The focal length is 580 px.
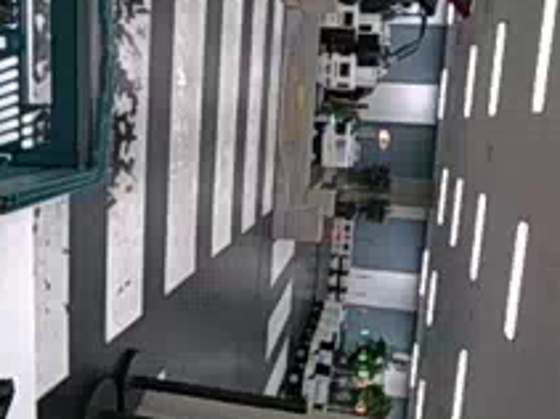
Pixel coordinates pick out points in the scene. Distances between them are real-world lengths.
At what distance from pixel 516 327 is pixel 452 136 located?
6.551 metres

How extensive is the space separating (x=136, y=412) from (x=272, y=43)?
12.669ft

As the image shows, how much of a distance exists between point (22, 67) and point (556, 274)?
5335 mm

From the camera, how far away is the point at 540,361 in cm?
523.9

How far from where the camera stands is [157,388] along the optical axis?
2820mm

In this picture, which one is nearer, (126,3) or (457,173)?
(126,3)

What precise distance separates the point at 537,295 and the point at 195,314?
334.1 cm

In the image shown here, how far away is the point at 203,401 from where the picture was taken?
3233mm

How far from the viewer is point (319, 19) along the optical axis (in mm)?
8081

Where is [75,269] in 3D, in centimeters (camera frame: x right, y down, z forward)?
(-80.7, 23.5, 221.2)

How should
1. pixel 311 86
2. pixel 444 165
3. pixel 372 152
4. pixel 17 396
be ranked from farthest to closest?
pixel 372 152, pixel 444 165, pixel 311 86, pixel 17 396

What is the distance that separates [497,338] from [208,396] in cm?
492.0

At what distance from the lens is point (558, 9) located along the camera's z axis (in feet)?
18.804

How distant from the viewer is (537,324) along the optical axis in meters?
5.406

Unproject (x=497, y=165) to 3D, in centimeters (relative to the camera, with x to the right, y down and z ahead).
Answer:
(284.6, -58.2, 781.8)

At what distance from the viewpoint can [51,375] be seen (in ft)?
6.907

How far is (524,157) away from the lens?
6.456 m

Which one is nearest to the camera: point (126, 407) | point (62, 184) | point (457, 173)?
point (62, 184)

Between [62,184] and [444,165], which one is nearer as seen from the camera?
[62,184]

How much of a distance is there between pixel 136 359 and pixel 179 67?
159.1cm

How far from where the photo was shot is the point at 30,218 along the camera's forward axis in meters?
0.598

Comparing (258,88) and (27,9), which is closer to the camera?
(27,9)

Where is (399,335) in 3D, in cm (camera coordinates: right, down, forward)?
(292.4, 313.0, 1460.6)
